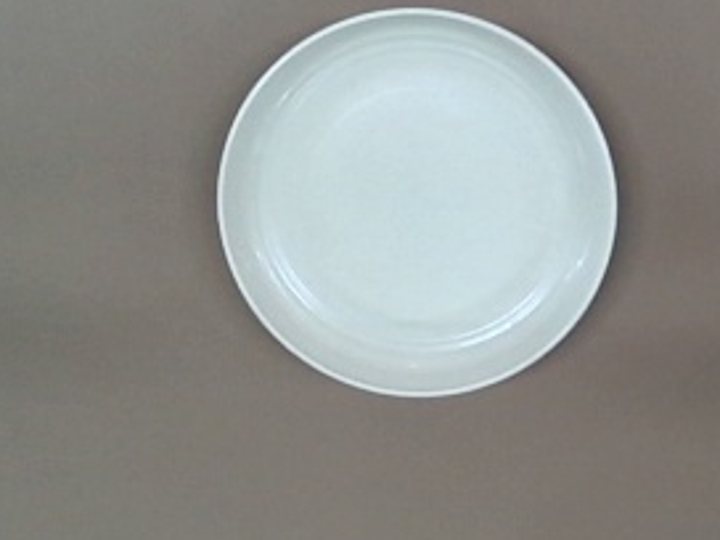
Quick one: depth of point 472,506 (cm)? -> Maybe 57.7 cm.
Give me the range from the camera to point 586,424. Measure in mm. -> The depth is 554 mm.
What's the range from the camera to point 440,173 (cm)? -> Around 52.4 cm.
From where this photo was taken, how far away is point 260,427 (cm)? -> It's about 58.4 cm away.
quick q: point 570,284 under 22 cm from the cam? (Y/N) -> N
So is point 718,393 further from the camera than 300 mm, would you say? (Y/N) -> Y
